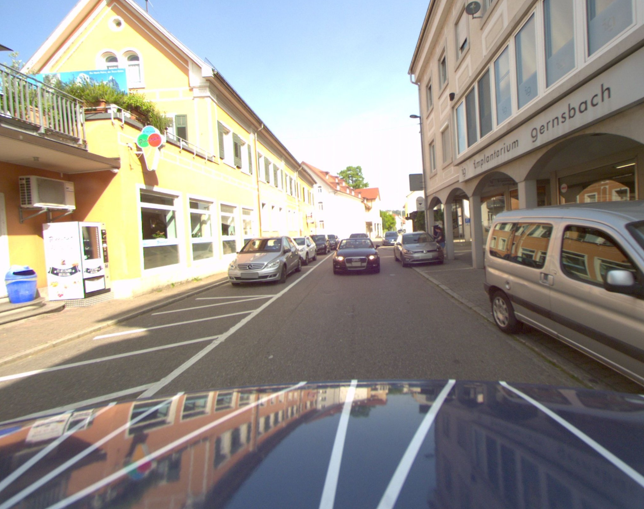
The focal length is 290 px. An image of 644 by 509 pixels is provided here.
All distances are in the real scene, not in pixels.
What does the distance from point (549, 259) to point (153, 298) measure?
9627 millimetres

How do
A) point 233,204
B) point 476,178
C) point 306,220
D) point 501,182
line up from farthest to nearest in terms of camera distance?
point 306,220 > point 233,204 > point 501,182 > point 476,178

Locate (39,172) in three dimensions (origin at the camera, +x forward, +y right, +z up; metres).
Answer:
(7.48, -6.52, 1.95)

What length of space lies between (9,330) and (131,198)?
3750 mm

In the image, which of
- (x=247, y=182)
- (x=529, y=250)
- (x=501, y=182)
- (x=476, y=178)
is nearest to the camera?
(x=529, y=250)

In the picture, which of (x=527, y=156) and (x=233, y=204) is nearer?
(x=527, y=156)

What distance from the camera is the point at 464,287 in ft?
25.1

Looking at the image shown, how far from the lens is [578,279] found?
277 cm

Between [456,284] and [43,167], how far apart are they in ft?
34.6

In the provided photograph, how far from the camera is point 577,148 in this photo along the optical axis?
4934mm

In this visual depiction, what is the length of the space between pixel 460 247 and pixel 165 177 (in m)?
19.5

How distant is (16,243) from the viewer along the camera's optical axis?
7.24 m

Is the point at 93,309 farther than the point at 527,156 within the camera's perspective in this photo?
Yes

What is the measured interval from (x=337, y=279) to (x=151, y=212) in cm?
628

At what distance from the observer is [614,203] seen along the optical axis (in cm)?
867

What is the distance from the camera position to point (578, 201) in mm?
9082

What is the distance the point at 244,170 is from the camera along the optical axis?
1675cm

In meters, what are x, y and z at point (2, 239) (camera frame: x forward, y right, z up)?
(6.98, -6.70, 0.35)

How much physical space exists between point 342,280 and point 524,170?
20.9 feet

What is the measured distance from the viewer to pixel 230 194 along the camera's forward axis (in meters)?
14.4

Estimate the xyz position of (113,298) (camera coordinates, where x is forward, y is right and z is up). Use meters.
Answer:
(8.33, -5.35, -1.10)

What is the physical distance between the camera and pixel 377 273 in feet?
37.9
